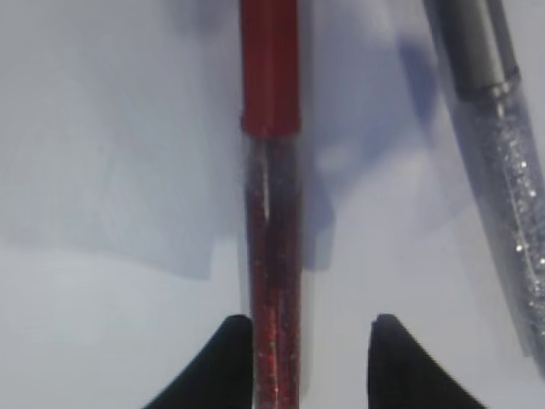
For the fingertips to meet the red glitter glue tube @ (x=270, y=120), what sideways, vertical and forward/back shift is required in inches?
Left 0.4 inches, up 2.0 inches, forward 0.5 inches.
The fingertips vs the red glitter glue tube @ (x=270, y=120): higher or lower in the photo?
Lower.
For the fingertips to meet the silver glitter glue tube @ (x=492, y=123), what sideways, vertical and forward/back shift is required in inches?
Right 1.6 inches, up 1.9 inches, forward 0.7 inches.
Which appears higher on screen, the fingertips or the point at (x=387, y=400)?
The fingertips.
